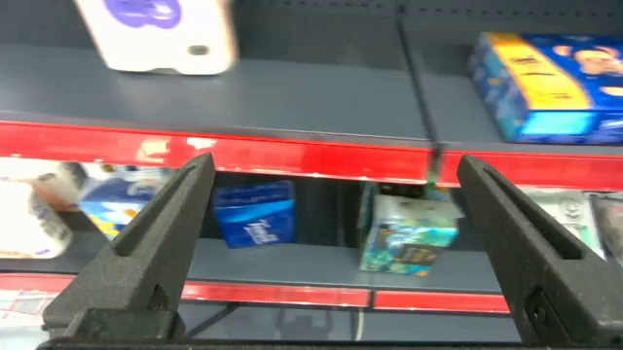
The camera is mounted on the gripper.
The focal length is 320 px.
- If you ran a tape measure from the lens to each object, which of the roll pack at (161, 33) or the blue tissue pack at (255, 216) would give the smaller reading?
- the roll pack
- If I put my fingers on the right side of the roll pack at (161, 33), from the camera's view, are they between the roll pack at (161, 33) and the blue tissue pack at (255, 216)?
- yes
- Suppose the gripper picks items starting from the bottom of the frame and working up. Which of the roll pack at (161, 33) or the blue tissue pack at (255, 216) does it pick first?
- the blue tissue pack
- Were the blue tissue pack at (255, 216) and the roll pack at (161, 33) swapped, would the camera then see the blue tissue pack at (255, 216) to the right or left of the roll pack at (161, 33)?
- left
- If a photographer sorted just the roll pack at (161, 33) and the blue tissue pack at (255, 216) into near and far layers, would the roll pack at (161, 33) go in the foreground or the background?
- the foreground
